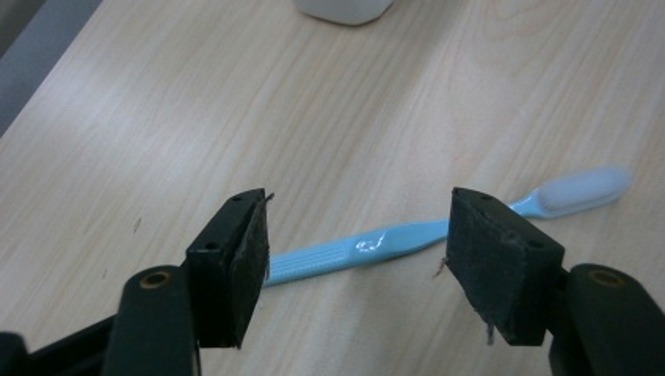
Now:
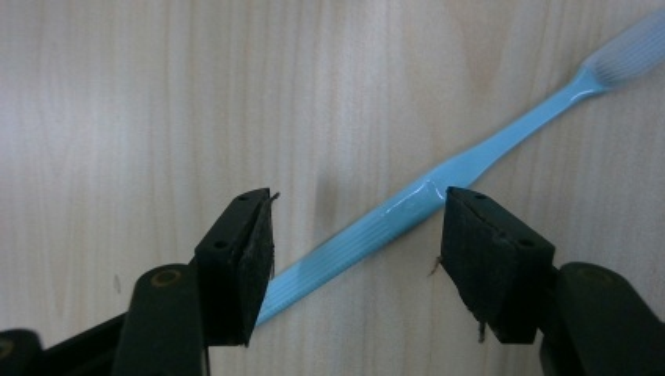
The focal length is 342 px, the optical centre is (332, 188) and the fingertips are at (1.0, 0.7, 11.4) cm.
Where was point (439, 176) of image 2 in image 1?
[397, 232]
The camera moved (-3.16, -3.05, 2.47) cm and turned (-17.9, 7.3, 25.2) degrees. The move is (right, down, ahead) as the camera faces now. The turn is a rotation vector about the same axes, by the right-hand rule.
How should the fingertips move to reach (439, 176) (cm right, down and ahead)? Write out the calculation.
Match in image 1: (397, 232)
Lens distortion: small
With the camera's turn undone = (397, 232) rotated by (17.9, -7.3, -25.2) degrees = (344, 105)
Disparity in x = 344 − 439 = -95 px
Pixels from centre = 344 − 332 = 12 px
Depth = (focal length × move right − pixels from centre × move ahead) ÷ disparity = (342 × (-3.16) − 12 × 2.47) ÷ (-95) = (-1080.72 − 29.64) ÷ (-95) = -1110.36 ÷ (-95) = 11.7 cm
Right of the camera = (x − centre x) × depth ÷ focal length = (439 − 332) × 11.7 ÷ 342 = 3.7 cm
Down from the camera = (y − centre y) × depth ÷ focal length = (176 − 188) × 11.7 ÷ 342 = -0.4 cm
Offset = (right, down, depth) − fingertips = (3.7, -0.4, 11.7) − (1.0, 0.7, 11.4) = (2.7, -1.1, 0.3) cm
Is that point where the fingertips would close? maybe
